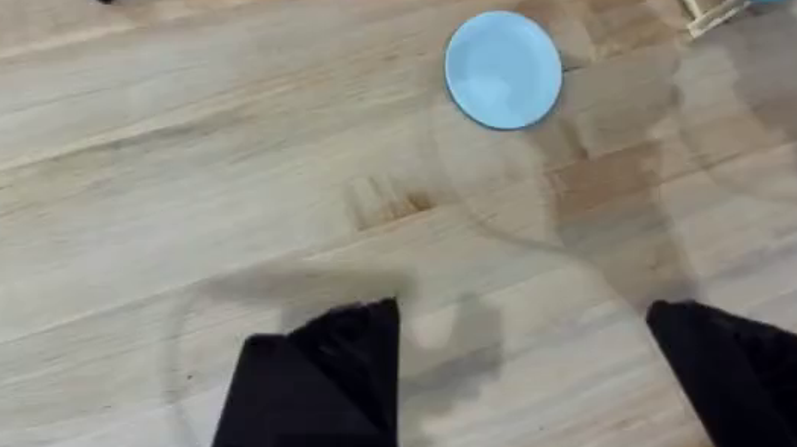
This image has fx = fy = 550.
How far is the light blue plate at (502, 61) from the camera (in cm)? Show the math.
True size ~ 11.5 cm
Edges: (444, 69), (562, 69)
Size in the image = 562 - 444 = 118 px
Distance = focal length * true size / size in the image = 550 * 11.5 / 118 = 53.6 cm
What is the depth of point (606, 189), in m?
0.543
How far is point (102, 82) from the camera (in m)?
0.478
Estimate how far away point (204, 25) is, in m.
0.495
